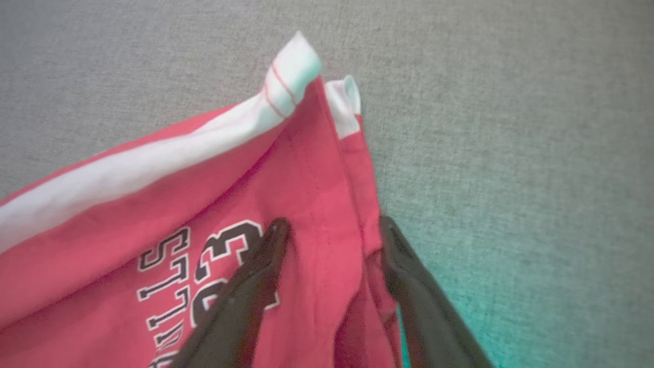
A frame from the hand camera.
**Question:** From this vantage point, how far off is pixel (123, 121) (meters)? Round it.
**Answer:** Estimated at 0.12 m.

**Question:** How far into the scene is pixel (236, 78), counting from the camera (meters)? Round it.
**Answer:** Pixel (236, 78) sits about 0.11 m away.

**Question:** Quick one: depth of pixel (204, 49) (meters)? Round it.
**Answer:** 0.12 m, roughly.

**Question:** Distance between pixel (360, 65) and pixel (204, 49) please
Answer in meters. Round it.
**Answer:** Somewhere around 0.08 m.

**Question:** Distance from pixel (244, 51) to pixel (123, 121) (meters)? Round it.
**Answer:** The distance is about 0.07 m.

